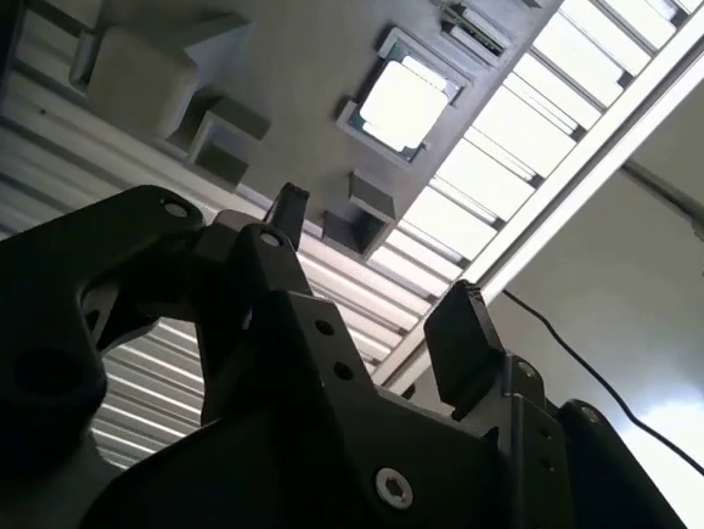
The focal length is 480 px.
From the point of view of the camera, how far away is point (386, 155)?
0.30 meters

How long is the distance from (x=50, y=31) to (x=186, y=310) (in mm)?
273

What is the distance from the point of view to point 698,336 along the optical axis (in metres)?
1.41

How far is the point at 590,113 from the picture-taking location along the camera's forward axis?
0.31 meters

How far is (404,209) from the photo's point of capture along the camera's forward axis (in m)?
0.34

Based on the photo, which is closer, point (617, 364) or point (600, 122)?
point (600, 122)

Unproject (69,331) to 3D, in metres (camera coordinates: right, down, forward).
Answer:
(-0.038, 0.009, 0.065)

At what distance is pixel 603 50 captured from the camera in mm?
288

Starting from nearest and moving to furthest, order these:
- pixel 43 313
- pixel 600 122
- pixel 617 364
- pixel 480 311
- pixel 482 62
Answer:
pixel 43 313
pixel 480 311
pixel 482 62
pixel 600 122
pixel 617 364

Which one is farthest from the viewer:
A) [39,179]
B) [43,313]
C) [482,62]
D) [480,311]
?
[39,179]

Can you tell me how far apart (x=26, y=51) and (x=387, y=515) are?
34.3 cm

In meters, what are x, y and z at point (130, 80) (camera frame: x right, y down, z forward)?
(-0.073, -0.061, 0.160)

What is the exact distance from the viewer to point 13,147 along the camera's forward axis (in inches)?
12.58

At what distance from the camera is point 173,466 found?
0.06 m

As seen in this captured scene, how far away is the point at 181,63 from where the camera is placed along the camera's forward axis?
162 millimetres

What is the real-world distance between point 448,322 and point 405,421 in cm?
7.8

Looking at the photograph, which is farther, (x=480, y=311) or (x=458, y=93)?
(x=458, y=93)

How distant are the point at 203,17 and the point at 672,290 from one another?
4.803ft

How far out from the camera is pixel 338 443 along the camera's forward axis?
0.06 metres

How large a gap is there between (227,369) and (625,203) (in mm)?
1317

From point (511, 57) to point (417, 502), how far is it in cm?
28.1

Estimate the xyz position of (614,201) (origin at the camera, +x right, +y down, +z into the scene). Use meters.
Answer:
(0.657, -0.158, 1.183)

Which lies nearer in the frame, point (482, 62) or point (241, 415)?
point (241, 415)
